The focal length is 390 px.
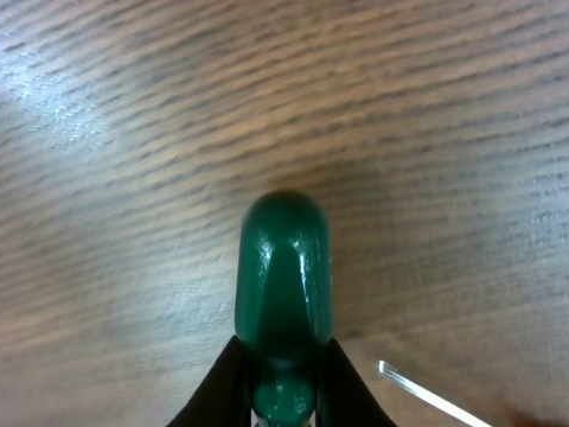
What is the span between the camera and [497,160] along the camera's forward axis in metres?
0.076

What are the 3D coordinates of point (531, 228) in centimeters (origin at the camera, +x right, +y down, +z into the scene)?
(5.3, 0.3, 8.3)

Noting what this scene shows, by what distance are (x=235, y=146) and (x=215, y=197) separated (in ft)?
0.041

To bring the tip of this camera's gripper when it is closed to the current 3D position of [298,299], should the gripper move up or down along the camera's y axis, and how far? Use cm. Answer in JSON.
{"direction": "up", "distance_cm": 1.9}

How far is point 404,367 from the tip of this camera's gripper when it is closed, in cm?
3.5

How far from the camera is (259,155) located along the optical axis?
0.258ft

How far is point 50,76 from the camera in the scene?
0.073 meters

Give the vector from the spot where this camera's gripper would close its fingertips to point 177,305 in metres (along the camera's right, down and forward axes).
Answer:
(-0.027, -0.011, 0.003)

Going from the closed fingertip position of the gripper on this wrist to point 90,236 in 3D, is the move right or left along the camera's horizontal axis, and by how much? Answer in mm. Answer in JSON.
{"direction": "left", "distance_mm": 45}

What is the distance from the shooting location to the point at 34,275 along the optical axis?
0.096m

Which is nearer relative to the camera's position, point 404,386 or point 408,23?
point 408,23

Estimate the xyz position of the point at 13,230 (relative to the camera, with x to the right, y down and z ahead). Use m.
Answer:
(-0.064, 0.004, 0.090)

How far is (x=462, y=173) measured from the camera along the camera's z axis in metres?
0.078

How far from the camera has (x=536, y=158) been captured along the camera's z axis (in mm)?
76

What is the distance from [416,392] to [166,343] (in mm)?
71

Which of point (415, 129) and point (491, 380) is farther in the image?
point (491, 380)

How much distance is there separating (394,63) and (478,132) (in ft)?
0.071

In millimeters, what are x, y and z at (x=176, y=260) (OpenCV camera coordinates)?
(-26, 11, 92)

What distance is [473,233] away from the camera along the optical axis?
0.084m

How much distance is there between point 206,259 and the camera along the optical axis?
0.091 m

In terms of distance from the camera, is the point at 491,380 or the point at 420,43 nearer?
the point at 420,43

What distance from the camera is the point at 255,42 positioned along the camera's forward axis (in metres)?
0.069

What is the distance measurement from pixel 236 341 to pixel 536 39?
82mm

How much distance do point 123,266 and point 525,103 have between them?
9.3 cm
